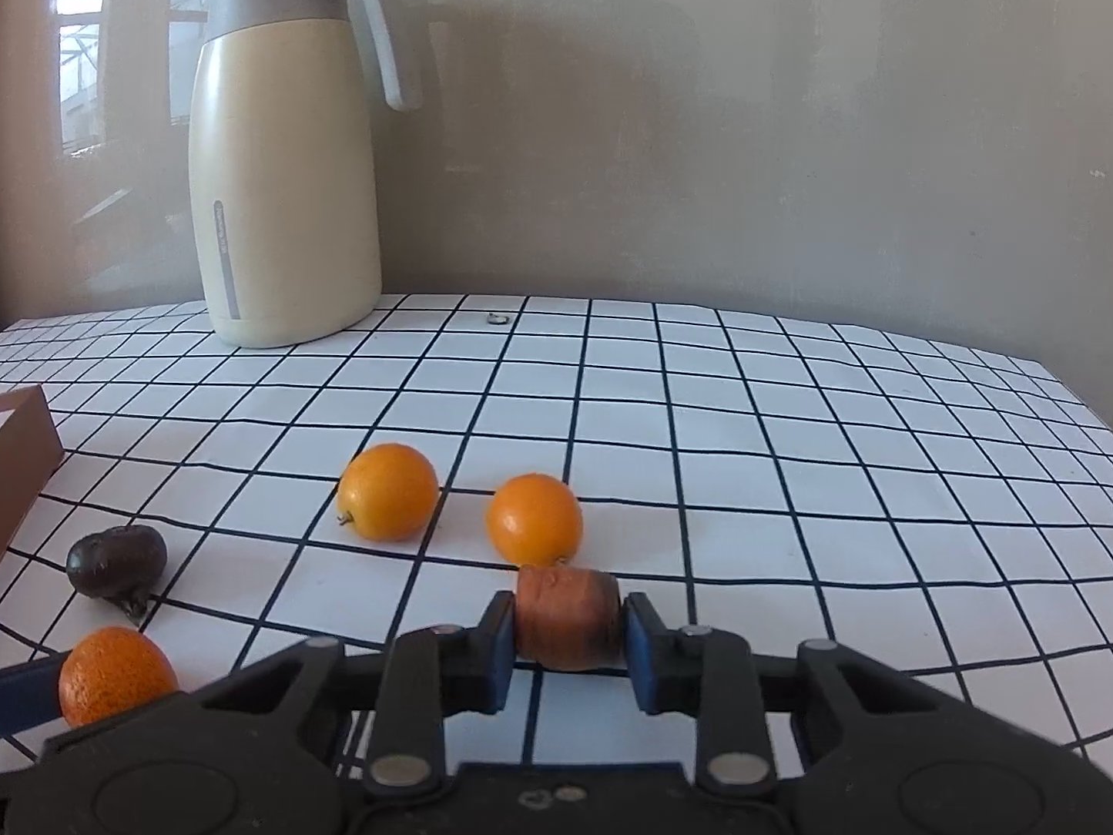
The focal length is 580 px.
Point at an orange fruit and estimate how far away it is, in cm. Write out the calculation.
Pixel: (536, 511)
Edge pixels: (486, 519), (581, 519)
Size in pixels = 581 - 486 = 95 px
Physical size ~ 3.1 cm
Depth = focal length * physical size / size in pixels = 580 * 3.1 / 95 = 18.9 cm
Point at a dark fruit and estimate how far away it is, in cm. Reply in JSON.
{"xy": [116, 564], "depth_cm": 15.0}
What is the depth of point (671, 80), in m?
0.340
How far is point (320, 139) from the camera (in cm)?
28.0
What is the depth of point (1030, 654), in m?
0.157
